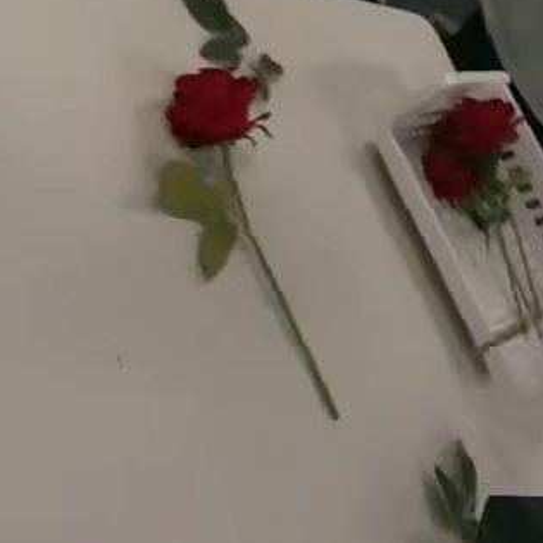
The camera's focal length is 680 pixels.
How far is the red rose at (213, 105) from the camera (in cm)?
56.7
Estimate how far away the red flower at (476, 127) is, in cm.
83.9
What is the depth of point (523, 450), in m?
0.755
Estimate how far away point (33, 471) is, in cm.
36.5
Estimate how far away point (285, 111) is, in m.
0.716
